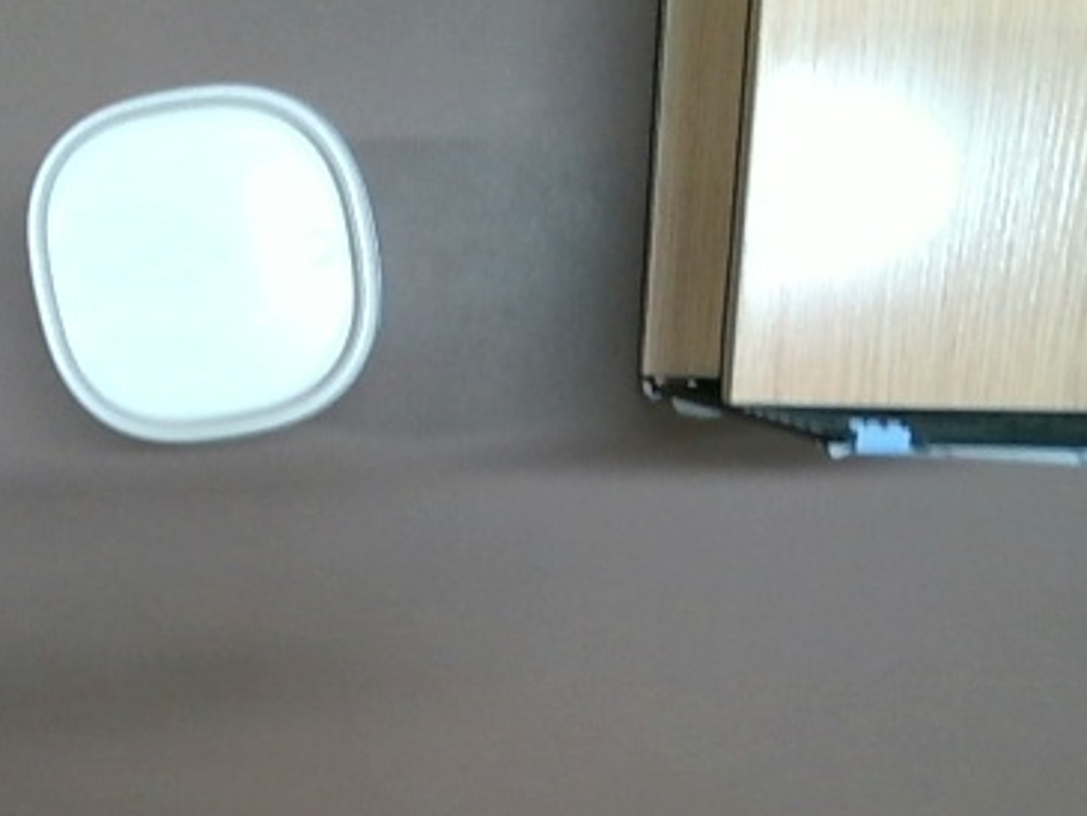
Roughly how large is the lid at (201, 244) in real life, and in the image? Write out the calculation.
Physical size ~ 12.9 cm
Edge pixels: (171, 94), (239, 433)
Size in the image = sqrt((239 - 171)**2 + (433 - 94)**2) = 346 px
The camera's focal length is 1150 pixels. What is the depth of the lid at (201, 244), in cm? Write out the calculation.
Depth = focal length * physical size / size in the image = 1150 * 12.9 / 346 = 42.9 cm
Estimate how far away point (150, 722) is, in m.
0.619
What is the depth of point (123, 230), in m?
0.436
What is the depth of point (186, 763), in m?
0.624
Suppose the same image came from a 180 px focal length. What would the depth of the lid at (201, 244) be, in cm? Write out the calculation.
Depth = focal length * physical size / size in the image = 180 * 12.9 / 346 = 6.7 cm
